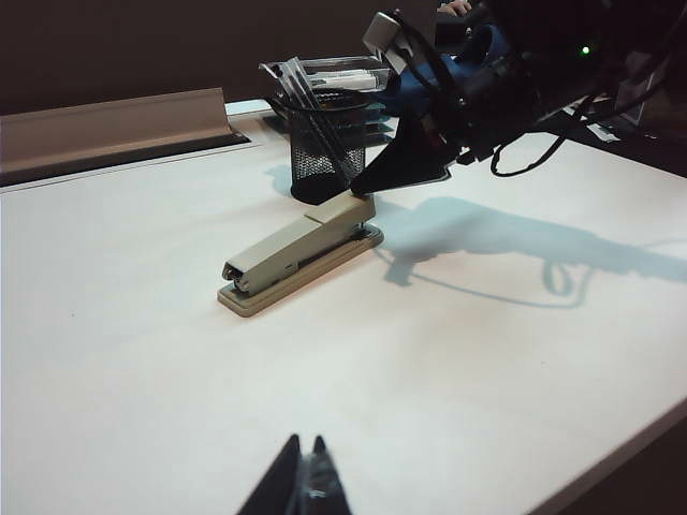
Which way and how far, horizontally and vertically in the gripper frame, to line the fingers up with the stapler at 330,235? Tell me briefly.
Move the gripper 0.5 inches left and 3.8 inches down.
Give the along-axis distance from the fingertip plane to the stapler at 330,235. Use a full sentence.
Moving straight along its axis, the tool tip reaches the level of the stapler at 330,235 after 11.5 inches.
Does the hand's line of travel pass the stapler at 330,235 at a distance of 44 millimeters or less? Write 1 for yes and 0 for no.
0
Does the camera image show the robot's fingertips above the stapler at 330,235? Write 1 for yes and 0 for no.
0.
